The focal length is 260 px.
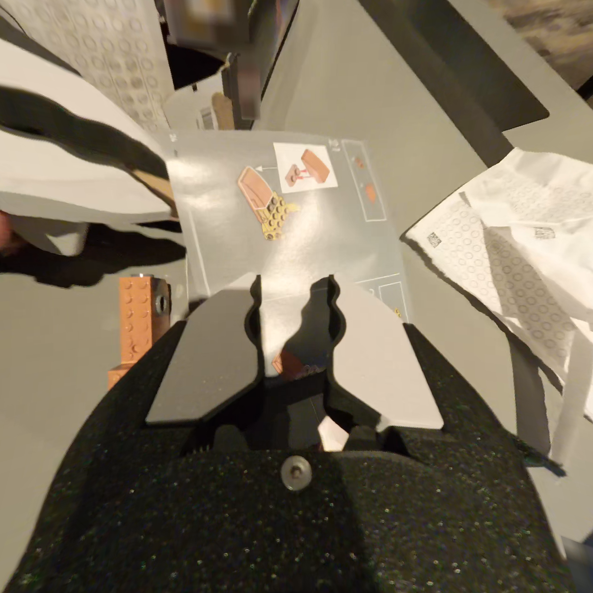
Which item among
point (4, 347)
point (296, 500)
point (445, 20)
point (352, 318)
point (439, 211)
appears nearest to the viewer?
point (296, 500)

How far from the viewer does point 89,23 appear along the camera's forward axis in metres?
0.14

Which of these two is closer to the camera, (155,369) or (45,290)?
(155,369)

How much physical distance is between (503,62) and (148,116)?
16.45 inches

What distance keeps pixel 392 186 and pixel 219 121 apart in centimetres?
15.4

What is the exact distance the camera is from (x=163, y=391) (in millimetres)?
69

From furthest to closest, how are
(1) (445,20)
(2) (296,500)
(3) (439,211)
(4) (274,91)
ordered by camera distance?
1. (1) (445,20)
2. (4) (274,91)
3. (3) (439,211)
4. (2) (296,500)

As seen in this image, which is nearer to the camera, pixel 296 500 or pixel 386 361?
pixel 296 500

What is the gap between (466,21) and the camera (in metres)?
0.34

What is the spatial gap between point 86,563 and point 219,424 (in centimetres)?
3.0

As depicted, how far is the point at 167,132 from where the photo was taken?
0.398 feet

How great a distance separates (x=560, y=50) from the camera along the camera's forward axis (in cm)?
180.9

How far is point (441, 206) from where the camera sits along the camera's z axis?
0.738 ft

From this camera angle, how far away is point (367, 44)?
298mm

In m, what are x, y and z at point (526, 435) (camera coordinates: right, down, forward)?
(0.162, 0.098, 0.183)

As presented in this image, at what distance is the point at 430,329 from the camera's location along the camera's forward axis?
0.650 feet

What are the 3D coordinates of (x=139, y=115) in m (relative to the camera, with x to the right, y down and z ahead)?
(-0.108, -0.125, 0.178)

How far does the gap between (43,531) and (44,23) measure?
0.22 metres

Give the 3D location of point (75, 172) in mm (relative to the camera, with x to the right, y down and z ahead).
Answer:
(-82, -46, 96)

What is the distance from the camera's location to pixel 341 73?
0.909ft

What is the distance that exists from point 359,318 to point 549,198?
0.25 metres

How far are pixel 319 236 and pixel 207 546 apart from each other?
13.3 cm

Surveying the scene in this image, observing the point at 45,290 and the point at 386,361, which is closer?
the point at 386,361
